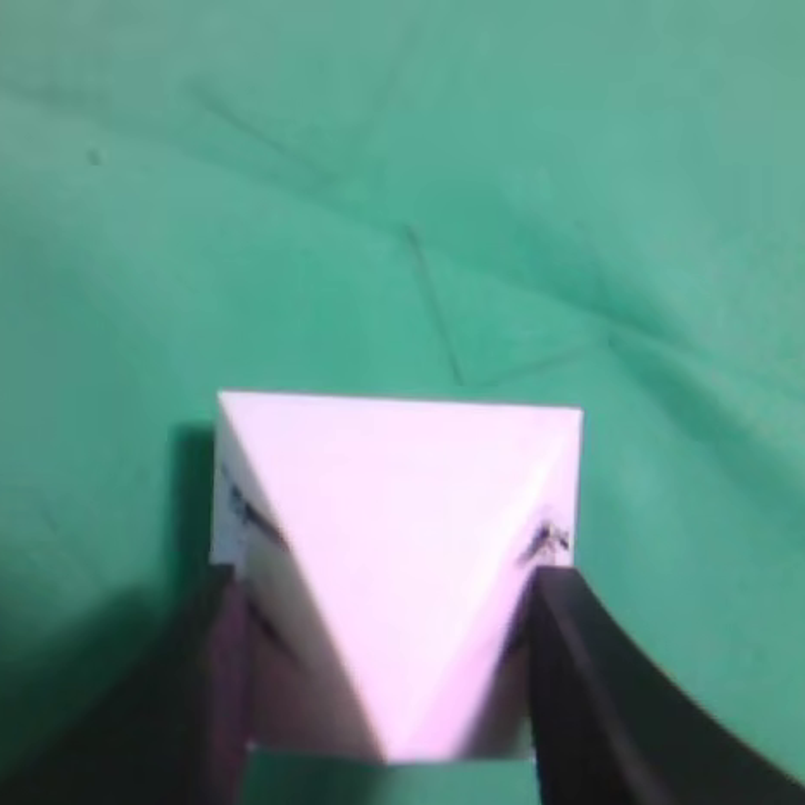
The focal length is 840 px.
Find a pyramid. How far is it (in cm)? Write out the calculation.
Position in the image: (385, 526)
Edge pixels: (382, 760), (400, 401)
Span in pixels = √((400 − 382)² + (760 − 401)²) = 359 px
Real span ≈ 5.0 cm
Distance = focal length × real span ÷ span in pixels = 840 × 5.0 ÷ 359 = 11.7 cm
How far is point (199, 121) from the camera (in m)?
0.172
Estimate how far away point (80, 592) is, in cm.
18.1
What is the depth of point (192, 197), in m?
0.173
